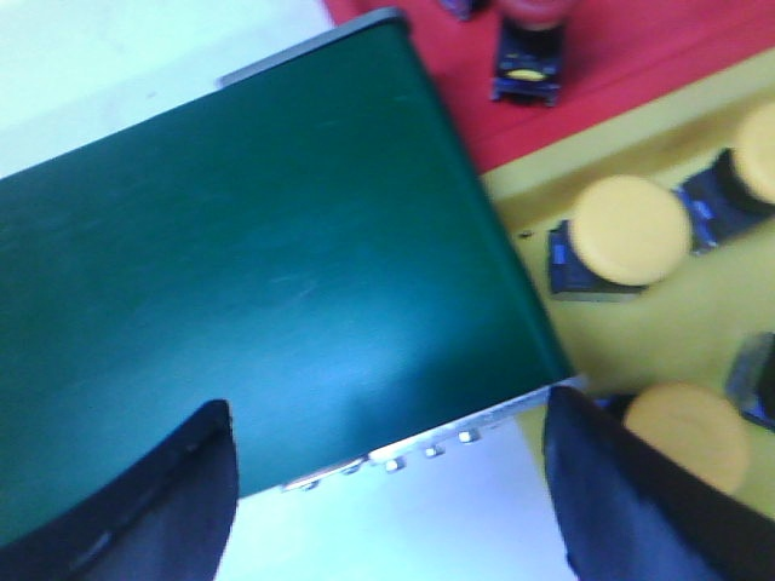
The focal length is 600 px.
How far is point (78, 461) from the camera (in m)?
0.21
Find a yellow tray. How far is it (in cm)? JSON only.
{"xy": [682, 332], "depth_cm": 26.9}
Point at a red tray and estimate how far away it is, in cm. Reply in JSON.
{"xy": [633, 51], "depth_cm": 29.3}
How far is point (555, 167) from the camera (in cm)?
25.7
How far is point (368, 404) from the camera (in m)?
0.21
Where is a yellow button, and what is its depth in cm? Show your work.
Pixel: (631, 229)
Edge pixels: (575, 204), (682, 258)
Size in the image = sqrt((682 - 575)^2 + (258 - 204)^2) = 120 px
Physical size ≈ 3.9 cm
Depth = focal length * physical size / size in the image = 600 * 3.9 / 120 = 19.5 cm
